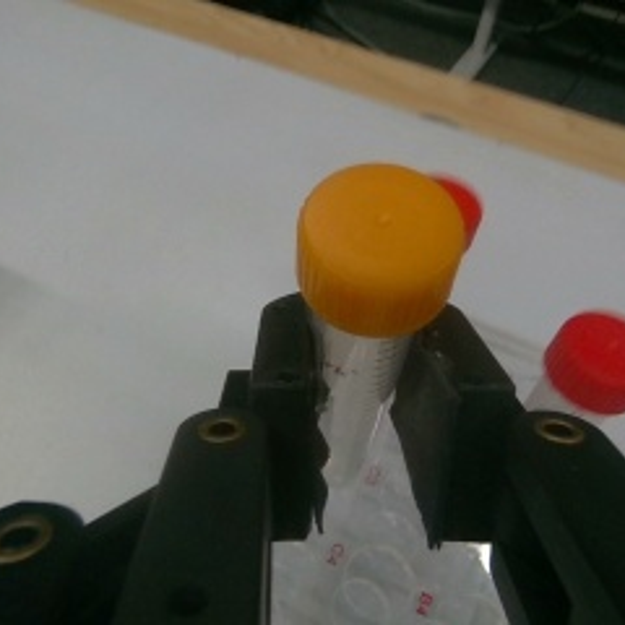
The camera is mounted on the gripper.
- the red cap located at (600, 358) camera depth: 11.5 cm
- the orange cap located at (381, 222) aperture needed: 1.6 cm
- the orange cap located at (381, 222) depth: 5.7 cm
